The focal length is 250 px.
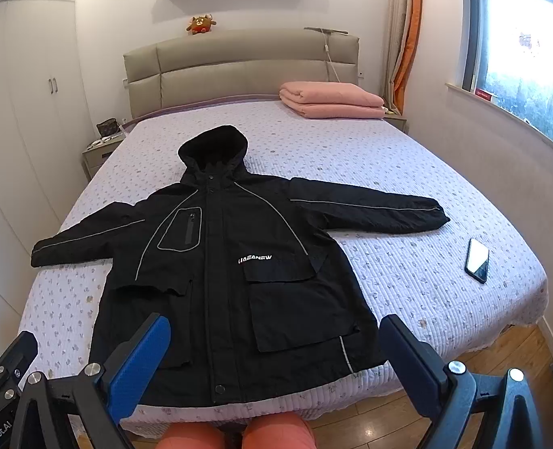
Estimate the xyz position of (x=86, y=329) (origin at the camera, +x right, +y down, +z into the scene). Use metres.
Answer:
(-0.404, 0.211, 0.370)

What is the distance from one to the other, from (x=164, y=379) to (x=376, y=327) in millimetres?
368

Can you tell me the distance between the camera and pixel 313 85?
4.817 ft

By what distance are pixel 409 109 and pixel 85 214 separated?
2473mm

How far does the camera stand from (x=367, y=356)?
341mm

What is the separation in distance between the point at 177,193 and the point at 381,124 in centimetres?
129.9

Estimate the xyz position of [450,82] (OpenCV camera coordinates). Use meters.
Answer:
(1.320, -1.127, 1.318)

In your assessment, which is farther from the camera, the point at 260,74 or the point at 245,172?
the point at 260,74

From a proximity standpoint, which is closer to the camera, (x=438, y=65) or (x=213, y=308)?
(x=213, y=308)

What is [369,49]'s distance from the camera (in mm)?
1709

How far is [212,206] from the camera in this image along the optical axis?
25.21 inches

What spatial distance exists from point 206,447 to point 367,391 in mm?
303

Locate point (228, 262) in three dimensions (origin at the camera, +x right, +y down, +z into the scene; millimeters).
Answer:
(-98, 76, 498)

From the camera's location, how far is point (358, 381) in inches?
13.22

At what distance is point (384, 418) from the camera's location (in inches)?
24.47

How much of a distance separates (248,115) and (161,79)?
0.796 meters

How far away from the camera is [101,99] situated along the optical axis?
152.5cm

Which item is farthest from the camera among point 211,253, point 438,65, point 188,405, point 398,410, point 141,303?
point 438,65

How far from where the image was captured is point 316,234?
54.7cm

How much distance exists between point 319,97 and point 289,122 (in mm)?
263

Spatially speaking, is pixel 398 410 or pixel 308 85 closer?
pixel 398 410

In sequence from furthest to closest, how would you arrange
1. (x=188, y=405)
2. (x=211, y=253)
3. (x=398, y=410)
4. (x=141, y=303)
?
(x=398, y=410), (x=211, y=253), (x=141, y=303), (x=188, y=405)

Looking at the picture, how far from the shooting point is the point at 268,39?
1.456 metres
